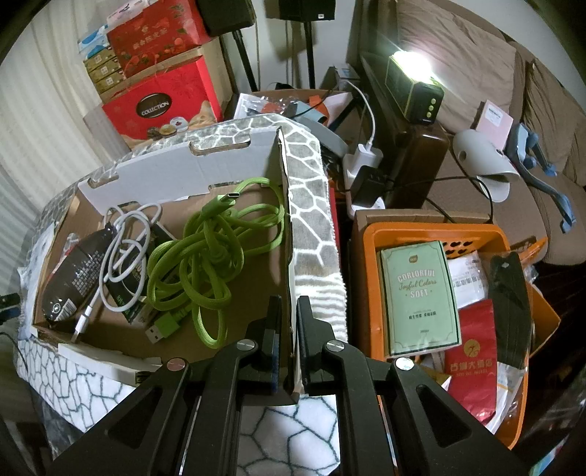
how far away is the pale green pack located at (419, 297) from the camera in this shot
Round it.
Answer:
8 inches.
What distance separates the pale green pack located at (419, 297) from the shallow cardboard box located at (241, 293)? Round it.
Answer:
About 7 inches, straight-line.
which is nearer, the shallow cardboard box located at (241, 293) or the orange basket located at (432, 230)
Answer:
The shallow cardboard box, it seems.
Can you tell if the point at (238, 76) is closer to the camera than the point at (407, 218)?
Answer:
no
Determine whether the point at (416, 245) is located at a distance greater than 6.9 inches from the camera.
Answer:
yes
